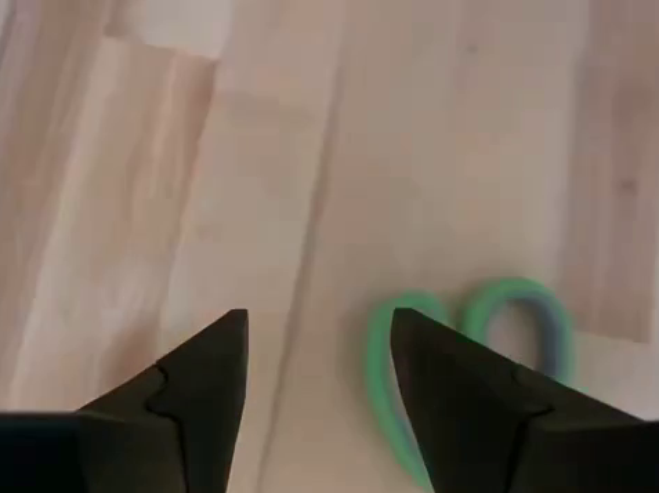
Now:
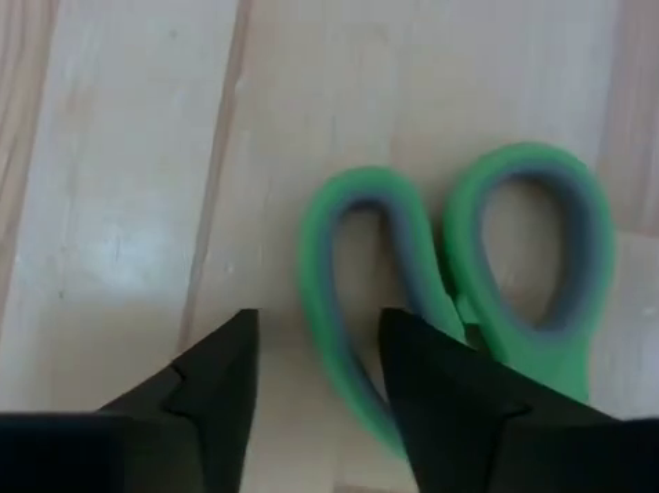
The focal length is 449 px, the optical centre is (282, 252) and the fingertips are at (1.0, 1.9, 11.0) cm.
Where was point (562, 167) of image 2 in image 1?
[540, 296]
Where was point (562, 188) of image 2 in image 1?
[539, 310]
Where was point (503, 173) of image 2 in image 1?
[501, 298]
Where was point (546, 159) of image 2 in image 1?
[529, 290]
